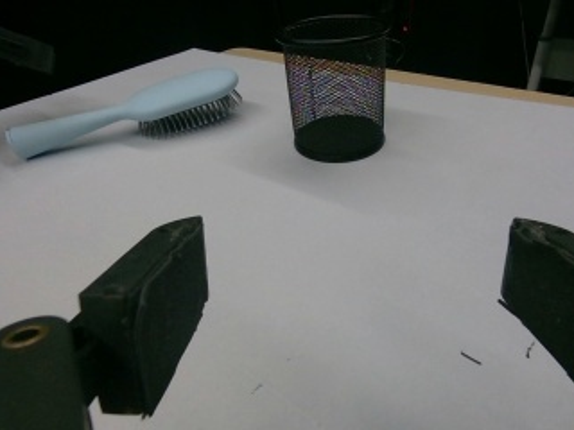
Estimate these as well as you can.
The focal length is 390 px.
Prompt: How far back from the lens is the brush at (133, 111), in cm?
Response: Its depth is about 39.0 centimetres.

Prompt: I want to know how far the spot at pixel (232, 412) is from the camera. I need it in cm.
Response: About 17.2 centimetres from the camera.

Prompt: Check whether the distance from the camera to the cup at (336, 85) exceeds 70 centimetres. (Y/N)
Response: N.

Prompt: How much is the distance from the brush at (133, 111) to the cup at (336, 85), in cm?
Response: I'd say 21.1 centimetres.

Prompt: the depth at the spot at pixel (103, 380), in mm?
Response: Roughly 67 millimetres.

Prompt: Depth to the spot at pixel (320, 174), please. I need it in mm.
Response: Approximately 316 millimetres.

